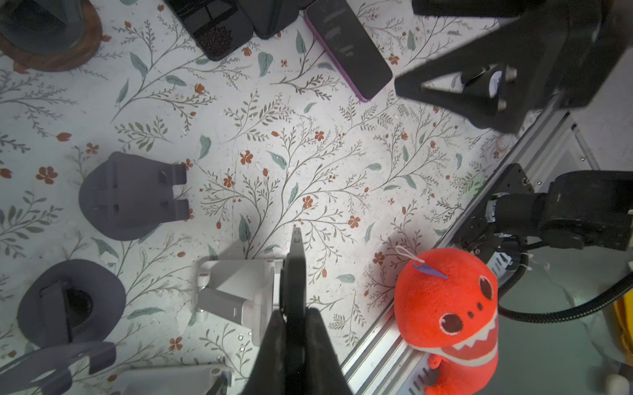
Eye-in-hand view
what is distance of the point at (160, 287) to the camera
Estimated at 24.4 centimeters.
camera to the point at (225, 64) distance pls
Approximately 27.9 centimeters.
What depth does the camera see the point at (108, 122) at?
The camera is 24.0 centimeters from the point at (108, 122).
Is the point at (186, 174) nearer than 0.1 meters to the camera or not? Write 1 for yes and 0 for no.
0
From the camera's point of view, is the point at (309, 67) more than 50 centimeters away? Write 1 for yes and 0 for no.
0
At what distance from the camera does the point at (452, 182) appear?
Somewhere near 36.9 centimeters.
